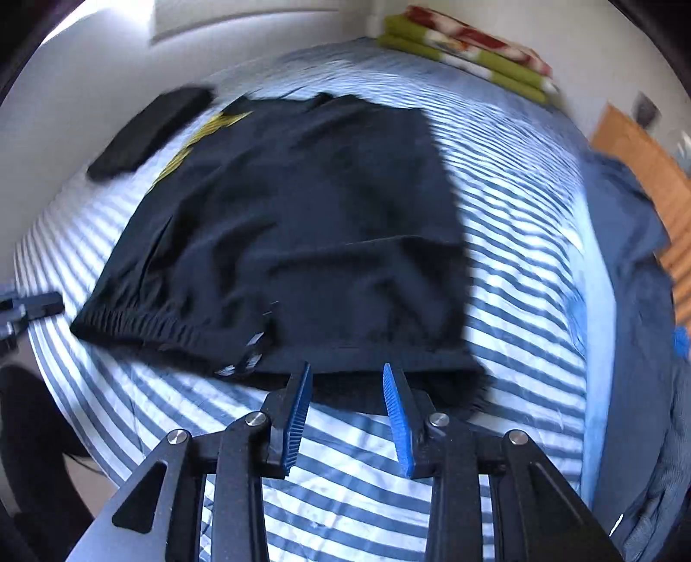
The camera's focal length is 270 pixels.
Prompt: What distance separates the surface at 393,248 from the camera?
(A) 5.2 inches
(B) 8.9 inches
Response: B

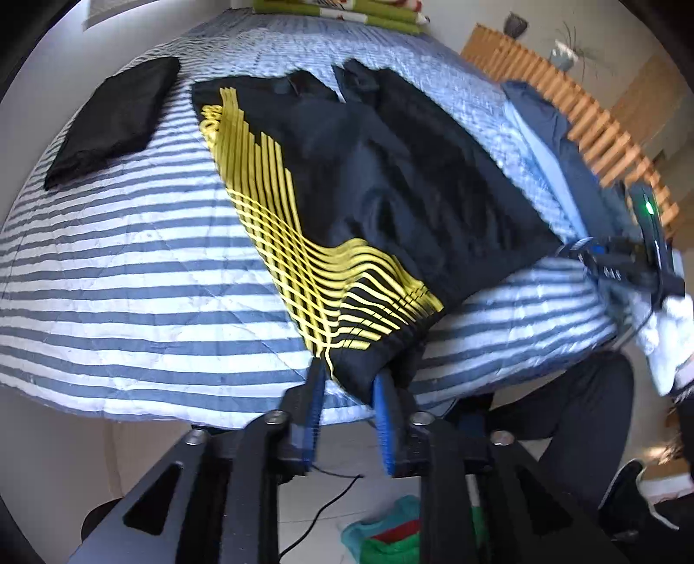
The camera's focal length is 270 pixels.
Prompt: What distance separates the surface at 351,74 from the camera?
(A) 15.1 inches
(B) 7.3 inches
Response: A

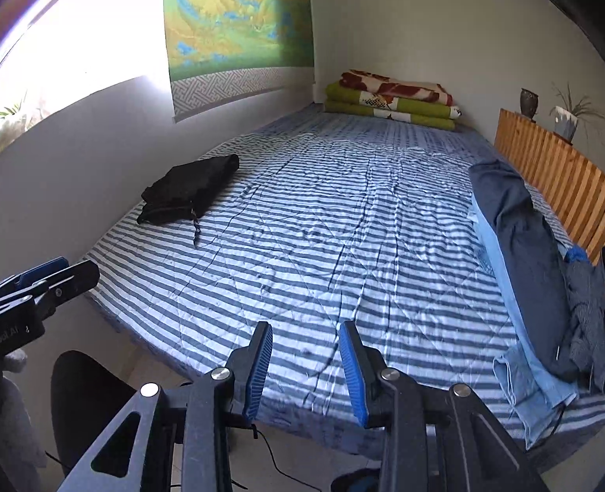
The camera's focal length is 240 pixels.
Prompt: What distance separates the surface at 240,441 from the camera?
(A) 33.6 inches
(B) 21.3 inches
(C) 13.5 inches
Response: B

